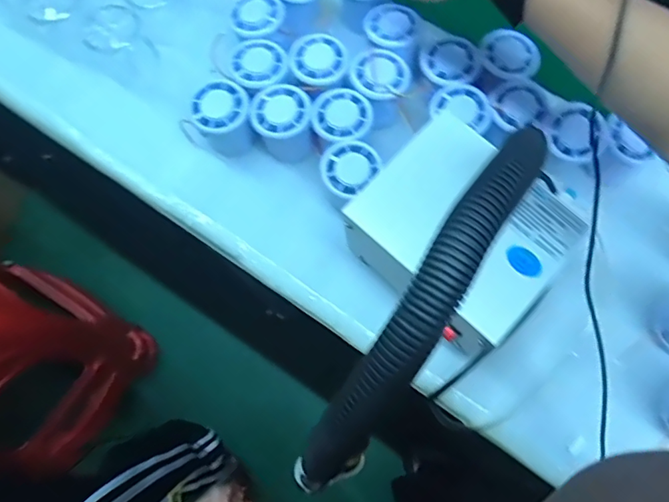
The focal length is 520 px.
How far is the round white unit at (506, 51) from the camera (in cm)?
50.0
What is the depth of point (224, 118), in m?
0.480
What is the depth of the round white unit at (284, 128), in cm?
50.5
